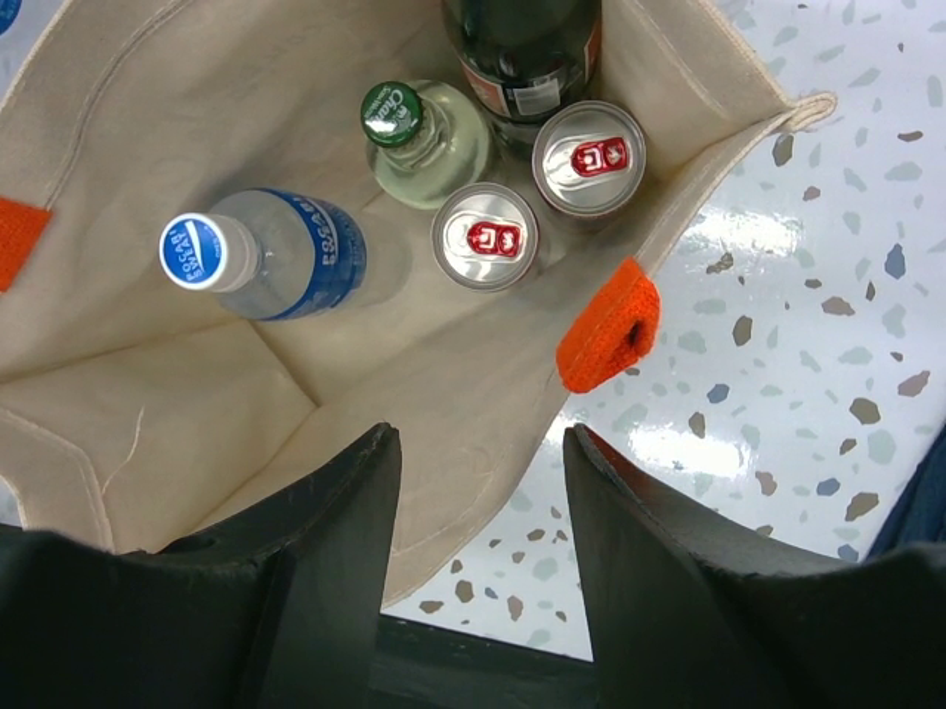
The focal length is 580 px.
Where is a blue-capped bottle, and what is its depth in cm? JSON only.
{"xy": [268, 256], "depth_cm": 24.6}
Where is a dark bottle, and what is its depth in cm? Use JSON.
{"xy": [525, 45], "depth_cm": 20.4}
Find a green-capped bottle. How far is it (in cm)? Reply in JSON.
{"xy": [416, 133], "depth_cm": 24.2}
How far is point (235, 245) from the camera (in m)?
0.224
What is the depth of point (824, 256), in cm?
37.9
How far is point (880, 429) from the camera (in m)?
0.390
